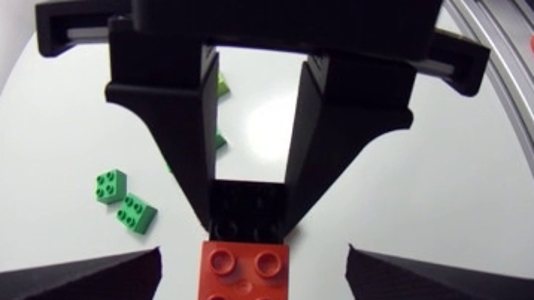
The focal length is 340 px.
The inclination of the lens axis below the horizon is 59 deg.
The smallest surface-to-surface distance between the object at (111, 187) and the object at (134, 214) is 1.9 cm.
